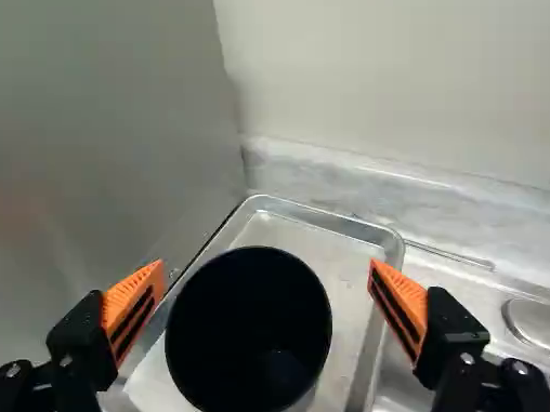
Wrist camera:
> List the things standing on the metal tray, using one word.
Container
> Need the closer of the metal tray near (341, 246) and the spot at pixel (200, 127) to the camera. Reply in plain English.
Between the metal tray near (341, 246) and the spot at pixel (200, 127), the lens is nearest to the spot at pixel (200, 127).
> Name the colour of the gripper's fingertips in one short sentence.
The gripper's fingertips are orange.
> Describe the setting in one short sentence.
It is a corner of a shiny metal counter against a pale wall.
